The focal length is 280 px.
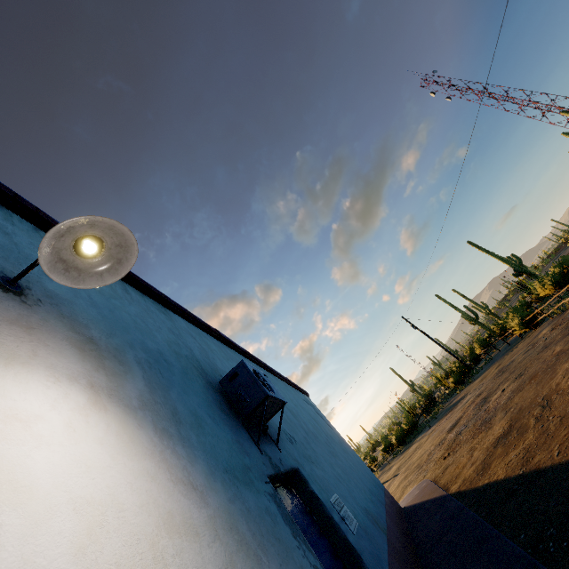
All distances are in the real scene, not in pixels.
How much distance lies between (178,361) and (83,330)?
1.15 m

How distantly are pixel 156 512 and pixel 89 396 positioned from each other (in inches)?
26.4

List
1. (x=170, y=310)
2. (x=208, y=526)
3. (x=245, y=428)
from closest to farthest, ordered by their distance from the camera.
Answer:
(x=208, y=526) < (x=245, y=428) < (x=170, y=310)

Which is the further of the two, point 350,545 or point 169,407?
point 350,545

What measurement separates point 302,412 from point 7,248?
701cm

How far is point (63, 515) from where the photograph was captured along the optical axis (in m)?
0.98

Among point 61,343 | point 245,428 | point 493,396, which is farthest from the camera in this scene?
point 493,396

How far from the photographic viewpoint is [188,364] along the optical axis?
315cm

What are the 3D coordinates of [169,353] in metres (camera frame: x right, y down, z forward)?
(-1.18, 0.71, 2.91)

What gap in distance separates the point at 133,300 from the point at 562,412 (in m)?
7.48

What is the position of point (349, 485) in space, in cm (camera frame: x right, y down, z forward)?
(122, 375, 530)

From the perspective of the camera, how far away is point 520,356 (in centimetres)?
1501

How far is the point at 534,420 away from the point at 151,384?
307 inches

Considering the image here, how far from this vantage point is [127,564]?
40.8 inches

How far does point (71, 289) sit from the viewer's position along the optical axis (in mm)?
2242

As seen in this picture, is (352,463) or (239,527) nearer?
(239,527)

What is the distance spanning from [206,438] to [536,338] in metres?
19.9

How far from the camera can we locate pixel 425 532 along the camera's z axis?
6.21m

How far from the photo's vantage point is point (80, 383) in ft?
5.04

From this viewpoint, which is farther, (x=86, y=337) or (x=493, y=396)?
(x=493, y=396)

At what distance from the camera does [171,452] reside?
172cm

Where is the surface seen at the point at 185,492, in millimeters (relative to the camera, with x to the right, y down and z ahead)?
(-544, 1145, 1562)

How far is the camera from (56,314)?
183cm
